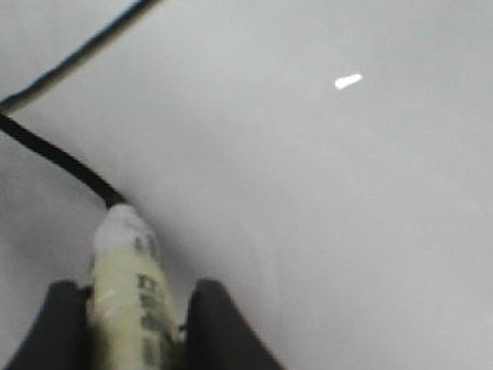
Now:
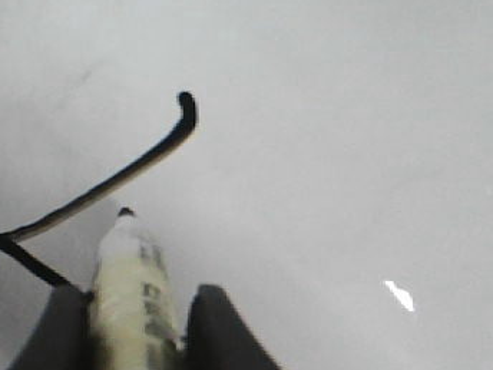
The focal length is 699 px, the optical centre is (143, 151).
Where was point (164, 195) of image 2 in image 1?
[170, 42]
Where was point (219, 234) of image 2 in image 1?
[239, 83]
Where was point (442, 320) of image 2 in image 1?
out of view
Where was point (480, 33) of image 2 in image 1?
out of view
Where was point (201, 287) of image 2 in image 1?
on the gripper
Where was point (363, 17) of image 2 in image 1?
out of view
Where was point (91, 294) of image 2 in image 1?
on the gripper
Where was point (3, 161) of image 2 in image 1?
out of view
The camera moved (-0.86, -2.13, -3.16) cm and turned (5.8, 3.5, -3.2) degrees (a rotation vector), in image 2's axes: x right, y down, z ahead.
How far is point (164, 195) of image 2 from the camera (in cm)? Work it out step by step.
Match in image 1: (170, 42)
Lens distortion: small
Without the rotation = (170, 42) rotated by (-5.8, -3.5, 3.2) degrees = (131, 114)
Disparity in y = 114 - 195 = -81 px
Pixels from centre = 114 - 151 = -37 px
Depth = (focal length * move down - pixels from centre * move ahead) / disparity = (699 * (-2.13) - (-37) * (-3.16)) / (-81) = (-1488.87 - 116.92) / (-81) = -1605.79 / (-81) = 19.8 cm
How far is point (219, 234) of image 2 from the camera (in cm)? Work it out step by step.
Match in image 1: (239, 83)
Lens distortion: small
Without the rotation = (239, 83) rotated by (-5.8, -3.5, 3.2) degrees = (197, 158)
Disparity in y = 158 - 234 = -76 px
Pixels from centre = 158 - 151 = 7 px
Depth = (focal length * move down - pixels from centre * move ahead) / disparity = (699 * (-2.13) - 7 * (-3.16)) / (-76) = (-1488.87 - (-22.12)) / (-76) = -1466.75 / (-76) = 19.3 cm
